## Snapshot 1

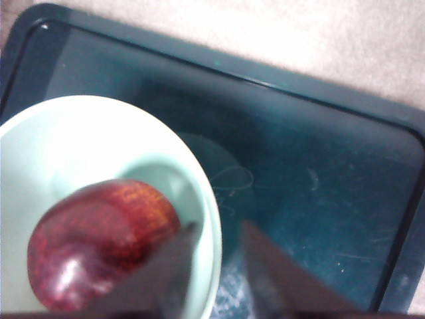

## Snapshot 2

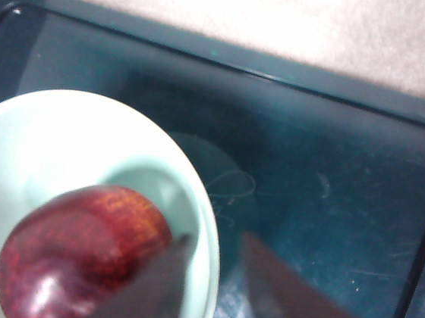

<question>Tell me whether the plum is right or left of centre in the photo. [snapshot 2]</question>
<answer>left</answer>
